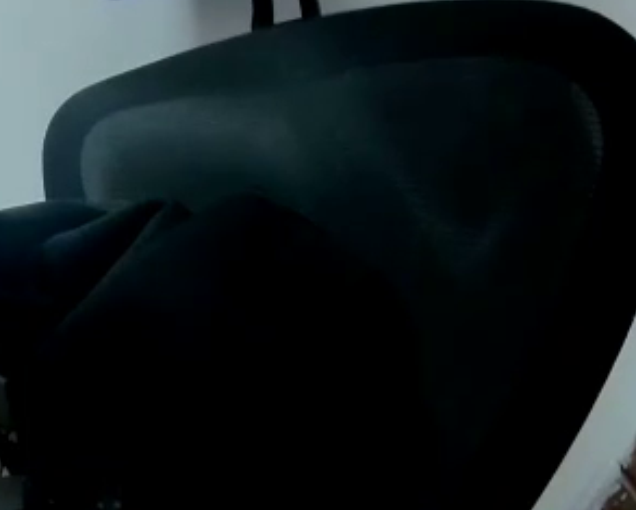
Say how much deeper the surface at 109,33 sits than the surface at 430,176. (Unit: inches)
3.1
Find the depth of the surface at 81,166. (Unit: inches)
12.1
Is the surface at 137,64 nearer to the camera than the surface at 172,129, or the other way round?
surface at 172,129
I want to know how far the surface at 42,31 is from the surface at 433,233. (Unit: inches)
20.6
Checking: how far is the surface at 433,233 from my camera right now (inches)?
9.6
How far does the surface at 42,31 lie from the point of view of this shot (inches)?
11.9
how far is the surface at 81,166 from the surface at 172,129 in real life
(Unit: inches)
5.2
